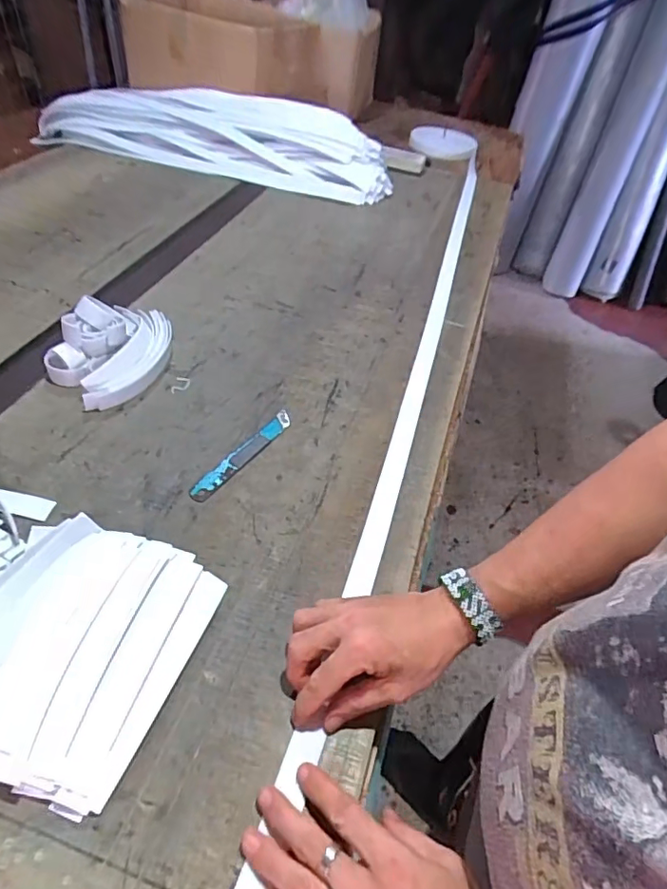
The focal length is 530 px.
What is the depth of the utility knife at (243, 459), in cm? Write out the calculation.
Opposite edges: (191, 499), (288, 414)
Physical size parallel to the image plane ~ 15.1 cm
Size in the image = sqrt((288 - 191)**2 + (499 - 414)**2) = 129 px
Distance = focal length * physical size / size in the image = 530 * 15.1 / 129 = 62.0 cm
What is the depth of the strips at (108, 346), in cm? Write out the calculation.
Opposite edges: (44, 355), (170, 355)
Physical size parallel to the image plane ~ 16.2 cm
Size in the image = 170 - 44 = 126 px
Distance = focal length * physical size / size in the image = 530 * 16.2 / 126 = 68.1 cm
